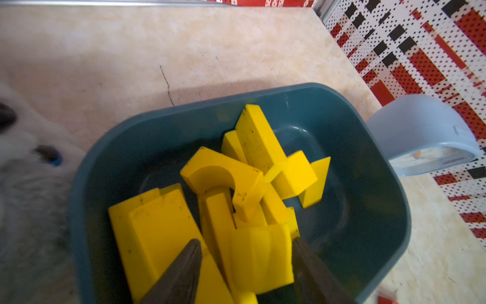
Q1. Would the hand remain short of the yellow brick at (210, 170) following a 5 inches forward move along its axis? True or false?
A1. false

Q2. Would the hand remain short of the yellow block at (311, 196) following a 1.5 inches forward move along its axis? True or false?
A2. true

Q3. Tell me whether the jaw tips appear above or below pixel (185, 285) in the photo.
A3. above

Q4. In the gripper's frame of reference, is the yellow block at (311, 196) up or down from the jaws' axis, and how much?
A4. down by 1.7 inches

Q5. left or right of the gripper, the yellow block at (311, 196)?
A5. right

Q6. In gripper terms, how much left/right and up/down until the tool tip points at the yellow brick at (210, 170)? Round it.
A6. 1 inch to the left; 1 inch up

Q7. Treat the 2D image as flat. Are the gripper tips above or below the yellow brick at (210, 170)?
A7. below

